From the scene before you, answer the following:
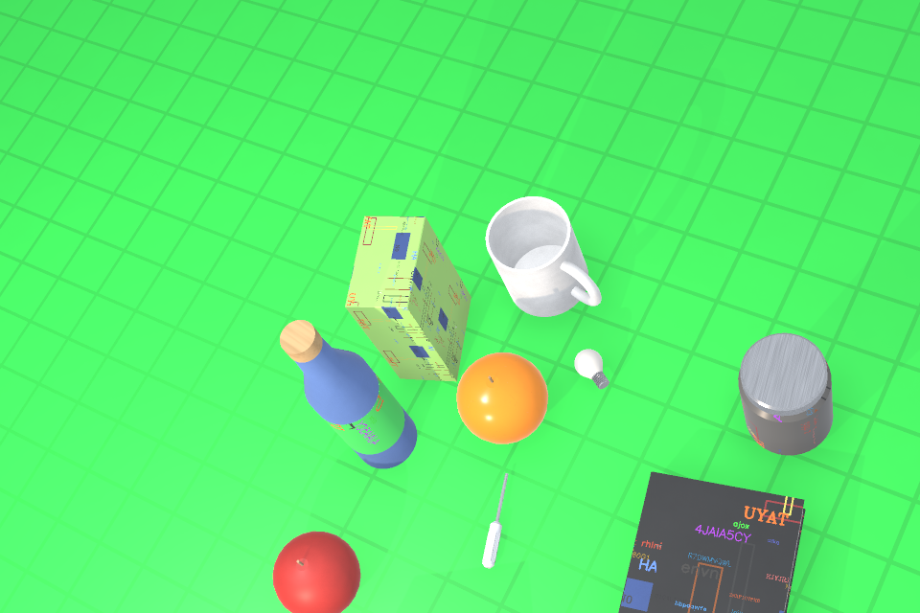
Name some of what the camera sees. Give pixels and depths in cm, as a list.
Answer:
- jar (786, 394): 105.5 cm
- bulb (591, 367): 120.0 cm

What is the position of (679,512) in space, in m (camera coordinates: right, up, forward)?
(0.186, -0.174, 1.115)

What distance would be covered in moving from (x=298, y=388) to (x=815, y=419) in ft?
1.640

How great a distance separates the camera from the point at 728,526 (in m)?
1.099

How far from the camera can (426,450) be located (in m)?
1.231

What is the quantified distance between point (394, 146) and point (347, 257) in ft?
0.447

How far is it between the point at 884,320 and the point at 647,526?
283 mm

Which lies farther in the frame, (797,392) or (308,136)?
(308,136)

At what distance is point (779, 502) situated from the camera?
1.096 metres

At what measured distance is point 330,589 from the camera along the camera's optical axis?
113.1 centimetres

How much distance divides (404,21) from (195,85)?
0.827 feet

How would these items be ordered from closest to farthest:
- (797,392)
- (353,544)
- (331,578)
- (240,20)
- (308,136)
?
(797,392)
(331,578)
(353,544)
(308,136)
(240,20)

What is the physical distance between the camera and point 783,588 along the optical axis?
1065mm

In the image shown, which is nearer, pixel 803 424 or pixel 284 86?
pixel 803 424

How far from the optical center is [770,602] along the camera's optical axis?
1.063 meters

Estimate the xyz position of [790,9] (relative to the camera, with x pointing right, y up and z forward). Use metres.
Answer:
(0.336, 0.303, 1.342)

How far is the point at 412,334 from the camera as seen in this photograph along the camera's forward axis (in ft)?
3.828

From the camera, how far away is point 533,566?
1155 millimetres
